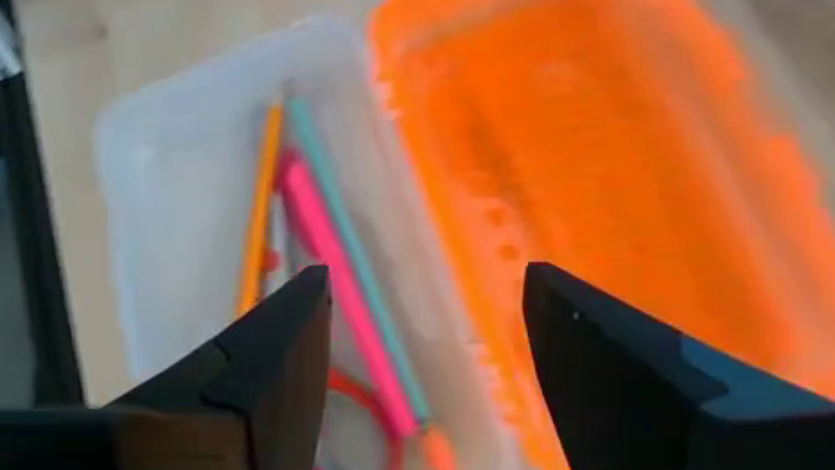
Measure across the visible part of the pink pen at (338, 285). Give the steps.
Actual size: about 13.6 cm
Edge pixels: (284, 159), (403, 436)
Size in pixels = sqrt((403 - 284)^2 + (436 - 159)^2) = 301 px
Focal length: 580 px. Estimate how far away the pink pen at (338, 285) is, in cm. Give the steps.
Depth = focal length * actual size / size in pixels = 580 * 13.6 / 301 = 26.2 cm
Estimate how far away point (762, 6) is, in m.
0.277
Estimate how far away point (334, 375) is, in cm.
25.0
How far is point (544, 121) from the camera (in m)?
0.275
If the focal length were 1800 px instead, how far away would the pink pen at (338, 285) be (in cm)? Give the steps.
Depth = focal length * actual size / size in pixels = 1800 * 13.6 / 301 = 81.3 cm
